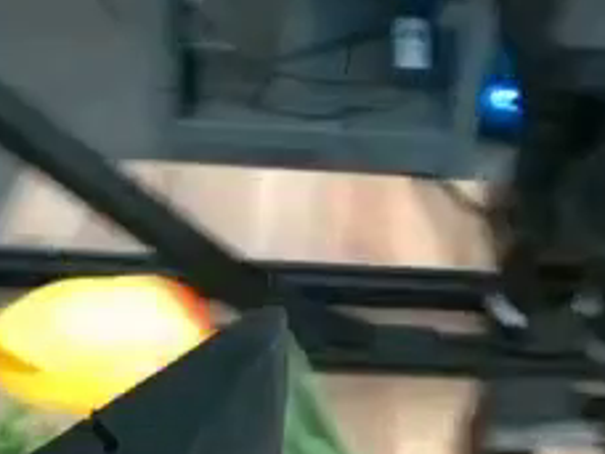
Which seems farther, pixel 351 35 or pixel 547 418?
pixel 351 35

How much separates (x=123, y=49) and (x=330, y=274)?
1.824 m

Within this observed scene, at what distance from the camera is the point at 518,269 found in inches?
18.99

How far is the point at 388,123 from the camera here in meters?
1.700

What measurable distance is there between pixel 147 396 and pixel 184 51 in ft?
5.220

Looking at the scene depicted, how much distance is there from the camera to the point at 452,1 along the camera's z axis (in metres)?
2.005

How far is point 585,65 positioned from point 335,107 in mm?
1388

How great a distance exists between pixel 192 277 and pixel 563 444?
0.800ft

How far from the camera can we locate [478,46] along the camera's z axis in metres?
1.657

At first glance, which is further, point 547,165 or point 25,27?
point 25,27

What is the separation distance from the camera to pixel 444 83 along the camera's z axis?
70.74 inches

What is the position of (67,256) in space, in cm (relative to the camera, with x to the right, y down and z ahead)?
(-14.6, 1.8, 56.9)

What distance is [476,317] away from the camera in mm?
544

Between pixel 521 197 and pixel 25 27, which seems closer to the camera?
pixel 521 197

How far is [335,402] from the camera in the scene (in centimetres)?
51.3

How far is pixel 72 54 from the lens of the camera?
2.238 m

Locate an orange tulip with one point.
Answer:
[96, 338]

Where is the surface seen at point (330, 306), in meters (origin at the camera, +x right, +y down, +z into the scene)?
(0.019, 0.048, 0.533)
